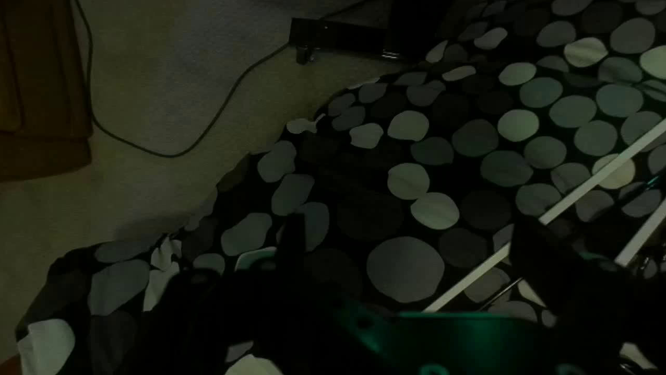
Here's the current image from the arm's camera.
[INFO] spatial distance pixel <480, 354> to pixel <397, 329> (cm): 1.9
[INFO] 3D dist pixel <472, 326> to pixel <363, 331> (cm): 3.0
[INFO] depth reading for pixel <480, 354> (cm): 8.4
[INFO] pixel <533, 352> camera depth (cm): 8.4
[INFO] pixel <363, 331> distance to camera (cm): 8.2
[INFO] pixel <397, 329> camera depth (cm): 8.4
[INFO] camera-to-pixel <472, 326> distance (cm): 9.3
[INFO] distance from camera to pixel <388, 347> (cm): 7.5
